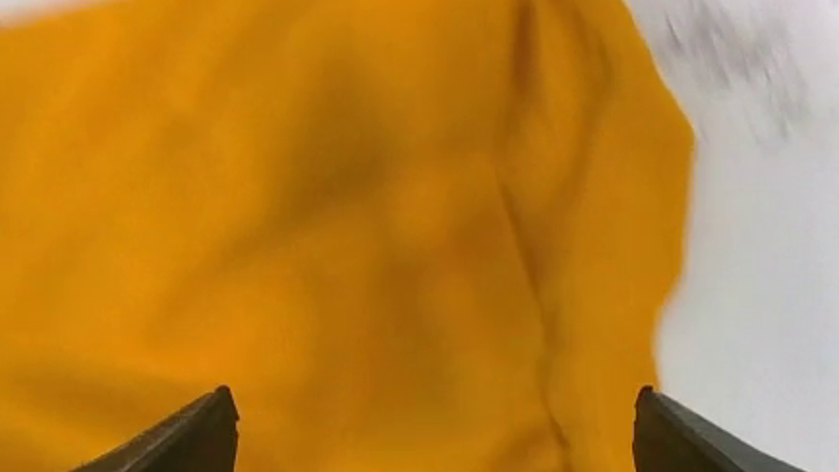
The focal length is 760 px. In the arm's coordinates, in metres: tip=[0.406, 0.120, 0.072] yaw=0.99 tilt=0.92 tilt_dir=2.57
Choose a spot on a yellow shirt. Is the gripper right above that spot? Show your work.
Yellow shirt: pixel (354, 178)
Going straight down, the gripper lands at: (435, 396)
Offset right in the picture ≈ -0.021 m
Offset up in the picture ≈ 0.058 m
Picture right, in the arm's axes = (cos(yaw), sin(yaw)) = (cos(0.99), sin(0.99)) = (0.549, 0.836)
Picture up, in the arm's axes = (-sin(yaw), cos(yaw)) = (-0.836, 0.549)
Move = offset right * picture right + offset up * picture up = -0.021 * (0.549, 0.836) + 0.058 * (-0.836, 0.549) = (-0.060, 0.014) m
Goal = tip + move = (0.406, 0.120) + (-0.060, 0.014) = (0.346, 0.134) m
Distance to move = sqrt((-0.060)^2 + 0.014^2) = 0.062 m
Lined up (within 0.02 m)? 0.062 >= 0.02, so no
